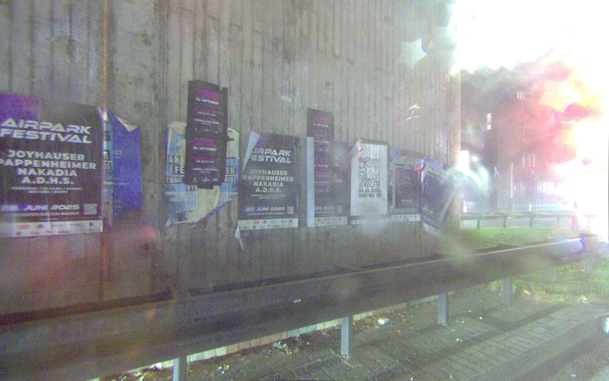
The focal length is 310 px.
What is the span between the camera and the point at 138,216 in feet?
7.61

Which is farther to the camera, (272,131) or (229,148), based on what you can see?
(272,131)

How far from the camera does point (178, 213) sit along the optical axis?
245cm

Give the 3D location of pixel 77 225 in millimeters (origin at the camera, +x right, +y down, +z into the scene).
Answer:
(-1524, 207, 2077)

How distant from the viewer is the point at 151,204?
2371mm

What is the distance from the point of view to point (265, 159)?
9.31ft

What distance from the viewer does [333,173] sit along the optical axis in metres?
3.23

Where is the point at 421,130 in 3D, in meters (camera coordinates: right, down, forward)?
(1.46, -0.76, 4.00)

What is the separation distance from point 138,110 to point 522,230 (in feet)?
41.2

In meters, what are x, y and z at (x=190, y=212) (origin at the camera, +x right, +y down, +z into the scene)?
(-0.93, 0.15, 2.49)

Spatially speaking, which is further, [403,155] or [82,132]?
[403,155]

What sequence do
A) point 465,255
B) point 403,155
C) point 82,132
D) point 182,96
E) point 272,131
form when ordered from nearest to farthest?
point 82,132, point 182,96, point 272,131, point 403,155, point 465,255

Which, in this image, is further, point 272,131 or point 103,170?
point 272,131

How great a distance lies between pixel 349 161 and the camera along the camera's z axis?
11.1ft

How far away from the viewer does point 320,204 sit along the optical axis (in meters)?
3.14

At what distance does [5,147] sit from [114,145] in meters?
0.57

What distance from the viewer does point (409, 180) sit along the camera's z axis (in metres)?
3.90

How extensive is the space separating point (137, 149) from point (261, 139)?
3.31ft

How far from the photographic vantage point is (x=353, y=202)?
3398 mm

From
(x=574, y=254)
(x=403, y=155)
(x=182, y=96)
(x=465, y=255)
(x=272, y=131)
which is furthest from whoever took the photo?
(x=465, y=255)

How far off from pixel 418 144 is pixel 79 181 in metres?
3.54

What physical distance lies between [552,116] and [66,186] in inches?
2592

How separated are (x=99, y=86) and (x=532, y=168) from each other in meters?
58.6
